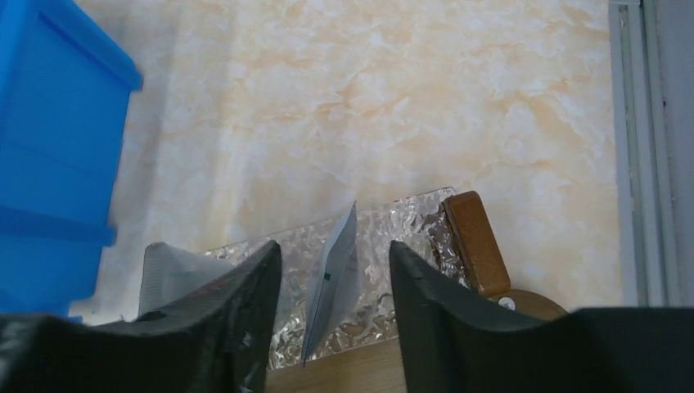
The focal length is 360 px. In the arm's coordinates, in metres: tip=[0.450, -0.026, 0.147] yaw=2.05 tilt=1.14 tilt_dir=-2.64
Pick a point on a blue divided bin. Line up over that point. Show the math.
Blue divided bin: pixel (70, 77)
Where the gripper would land: (347, 269)
Gap right in the picture ≈ -0.189 m
Gap up in the picture ≈ 0.125 m
Picture right, in the arm's axes = (cos(yaw), sin(yaw)) = (cos(2.05), sin(2.05)) = (-0.461, 0.887)
Picture up, in the arm's axes = (-sin(yaw), cos(yaw)) = (-0.887, -0.461)
Move = gap right · picture right + gap up · picture up = -0.189 · (-0.461, 0.887) + 0.125 · (-0.887, -0.461) = (-0.024, -0.225) m
New position = tip + move = (0.450, -0.026) + (-0.024, -0.225) = (0.426, -0.251) m
Length of the move = √((-0.024)² + (-0.225)²) = 0.226 m
Lined up already (within 0.02 m)? 0.226 ≥ 0.02, so no
